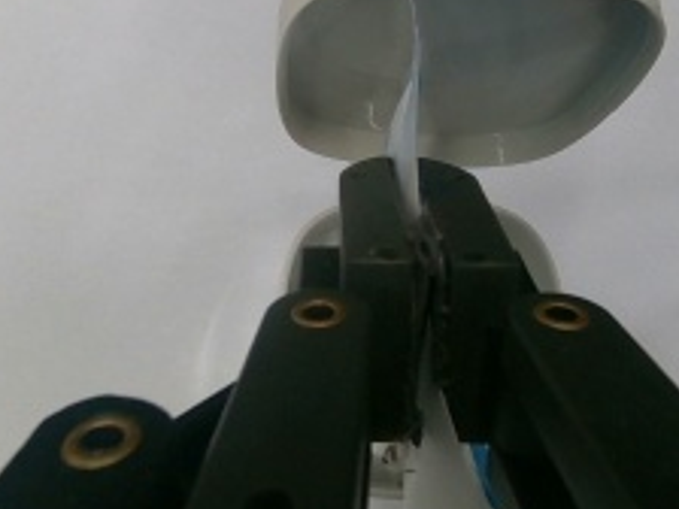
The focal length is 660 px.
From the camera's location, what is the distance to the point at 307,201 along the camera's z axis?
0.280 m

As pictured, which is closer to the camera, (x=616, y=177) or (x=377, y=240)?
(x=377, y=240)

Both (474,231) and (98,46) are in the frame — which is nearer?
(474,231)

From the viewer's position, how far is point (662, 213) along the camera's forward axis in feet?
0.958

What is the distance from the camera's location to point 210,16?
296mm

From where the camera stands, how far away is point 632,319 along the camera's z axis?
28.0 centimetres

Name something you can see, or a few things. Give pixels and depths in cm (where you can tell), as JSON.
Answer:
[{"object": "pouch", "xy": [410, 125]}, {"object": "bowl", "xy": [474, 49], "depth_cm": 13.1}]

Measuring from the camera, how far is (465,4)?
0.397ft

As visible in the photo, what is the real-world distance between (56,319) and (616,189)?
0.244 meters

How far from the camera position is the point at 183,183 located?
0.909 ft

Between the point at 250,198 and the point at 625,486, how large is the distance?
0.236m

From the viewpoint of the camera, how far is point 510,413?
82 millimetres

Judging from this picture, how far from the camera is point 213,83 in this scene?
288mm

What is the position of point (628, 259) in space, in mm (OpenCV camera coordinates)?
(127, 2, 285)

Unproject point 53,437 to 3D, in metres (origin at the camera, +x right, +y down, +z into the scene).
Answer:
(-0.027, 0.017, 0.063)

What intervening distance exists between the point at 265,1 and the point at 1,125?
12.6cm

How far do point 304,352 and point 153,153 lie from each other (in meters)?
0.226
